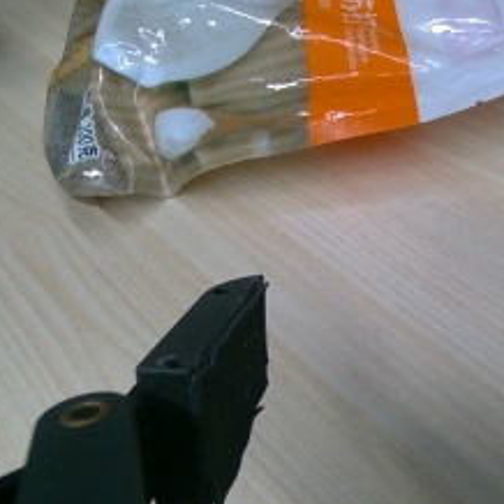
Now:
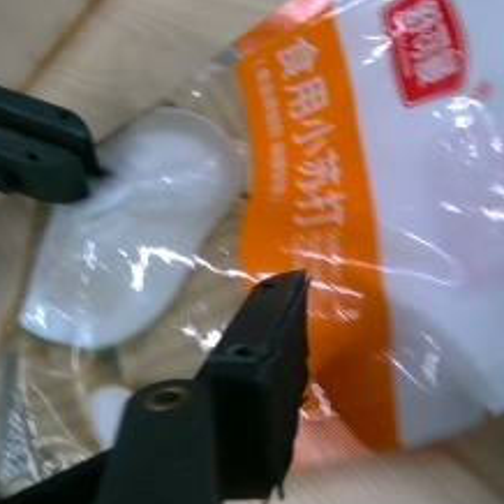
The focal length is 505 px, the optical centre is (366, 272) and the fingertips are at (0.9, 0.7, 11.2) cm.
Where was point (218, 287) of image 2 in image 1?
[286, 47]
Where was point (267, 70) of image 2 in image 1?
out of view
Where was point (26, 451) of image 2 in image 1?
[96, 144]
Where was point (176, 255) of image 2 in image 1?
[255, 18]
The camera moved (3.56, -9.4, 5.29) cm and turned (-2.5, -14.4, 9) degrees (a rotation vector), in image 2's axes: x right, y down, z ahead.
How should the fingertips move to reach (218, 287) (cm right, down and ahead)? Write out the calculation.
Same point in image 1: (286, 47)
Lens distortion: small
Without the rotation = (286, 47) rotated by (2.5, 14.4, -9) degrees = (377, 30)
Shift in y = 30 − 287 = -257 px
Pixels from centre = 30 − 272 = -242 px
Depth = (focal length × move down − pixels from centre × move ahead) ÷ shift = (505 × (-9.4) − (-242) × 5.29) ÷ (-257) = (-4747 − (-1280.18)) ÷ (-257) = -3466.82 ÷ (-257) = 13.5 cm
Right of the camera = (x − centre x) × depth ÷ focal length = (218 − 366) × 13.5 ÷ 505 = -4.0 cm
Down from the camera = (y − centre y) × depth ÷ focal length = (287 − 272) × 13.5 ÷ 505 = 0.4 cm
Offset = (right, down, depth) − fingertips = (-4.0, 0.4, 13.5) − (0.9, 0.7, 11.2) = (-4.9, -0.3, 2.3) cm
Between the fingers? no
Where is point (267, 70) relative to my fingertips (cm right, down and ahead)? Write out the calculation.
Same point in image 1: out of view, so can't triangulate
Estimated depth ≈ 15.6 cm
Right of the camera = (x − centre x) × depth ÷ focal length = (267 − 366) × 15.6 ÷ 505 = -3.1 cm
Down from the camera = (y − centre y) × depth ÷ focal length = (70 − 272) × 15.6 ÷ 505 = -6.2 cm
Offset = (right, down, depth) − fingertips = (-3.1, -6.2, 15.6) − (0.9, 0.7, 11.2) = (-4.0, -6.9, 4.4) cm
Between the fingers? no
